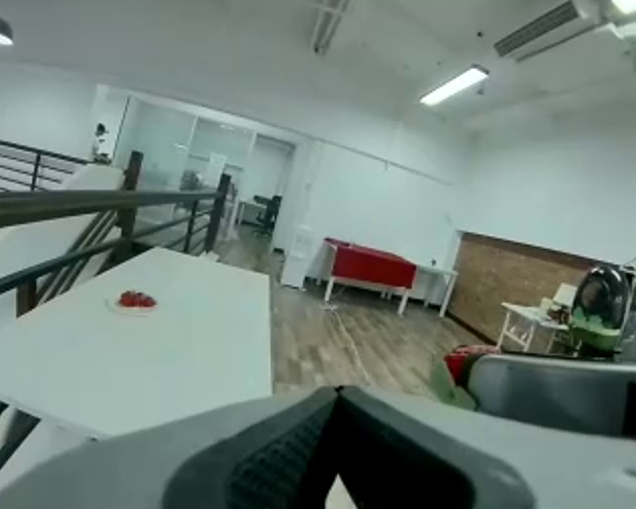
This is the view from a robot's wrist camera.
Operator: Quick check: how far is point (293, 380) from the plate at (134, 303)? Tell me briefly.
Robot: Approximately 1.46 metres.
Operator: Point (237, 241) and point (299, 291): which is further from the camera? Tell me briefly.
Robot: Point (237, 241) is deeper.
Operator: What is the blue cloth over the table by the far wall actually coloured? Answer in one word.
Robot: Red
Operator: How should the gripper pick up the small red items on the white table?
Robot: Gently, with a light grip.
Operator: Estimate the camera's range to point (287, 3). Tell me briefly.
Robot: 3.16 metres.
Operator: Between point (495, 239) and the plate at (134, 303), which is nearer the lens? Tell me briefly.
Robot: The nearer one is the plate at (134, 303).
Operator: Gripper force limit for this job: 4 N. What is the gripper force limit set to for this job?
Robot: It's set to 4 N.
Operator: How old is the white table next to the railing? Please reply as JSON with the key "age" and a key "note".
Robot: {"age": null, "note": "The table's age can't be told from a photo."}
